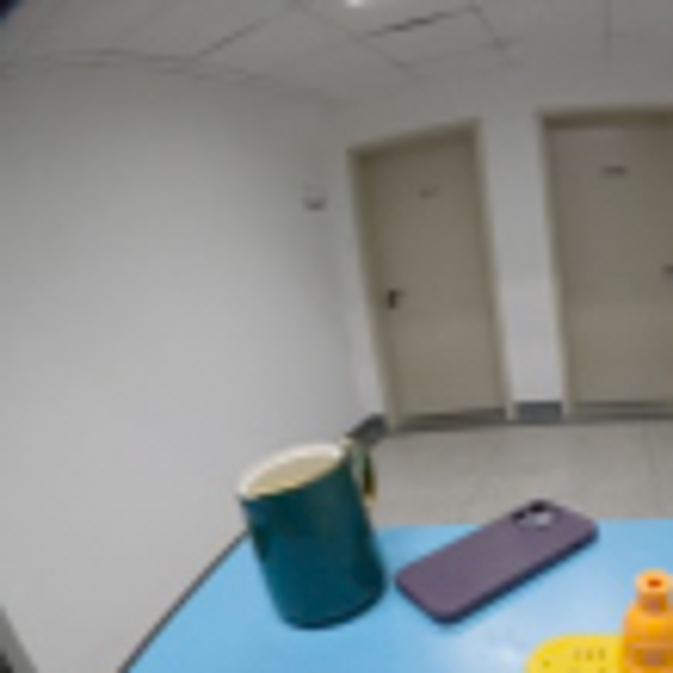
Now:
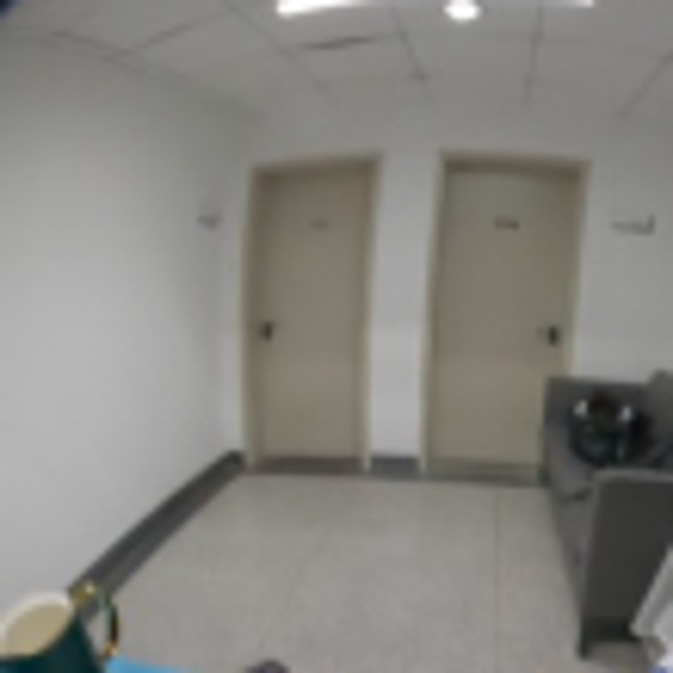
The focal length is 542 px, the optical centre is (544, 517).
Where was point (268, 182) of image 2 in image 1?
[367, 161]
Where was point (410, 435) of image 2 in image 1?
[553, 380]
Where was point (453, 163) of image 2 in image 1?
[551, 121]
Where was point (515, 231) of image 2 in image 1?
[624, 177]
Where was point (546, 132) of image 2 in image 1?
[634, 81]
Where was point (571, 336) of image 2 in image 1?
out of view
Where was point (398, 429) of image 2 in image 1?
[540, 375]
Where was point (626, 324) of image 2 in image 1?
out of view
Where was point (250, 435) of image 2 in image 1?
[389, 398]
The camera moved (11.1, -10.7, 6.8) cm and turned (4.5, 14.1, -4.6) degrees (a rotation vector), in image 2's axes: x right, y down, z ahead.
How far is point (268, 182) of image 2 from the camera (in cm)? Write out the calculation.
Match in image 1: (367, 161)
Lens distortion: too large to triangulate
Depth ≈ 271.2 cm
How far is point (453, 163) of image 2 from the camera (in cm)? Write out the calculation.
Match in image 1: (551, 121)
Lens distortion: too large to triangulate
Depth ≈ 283.3 cm
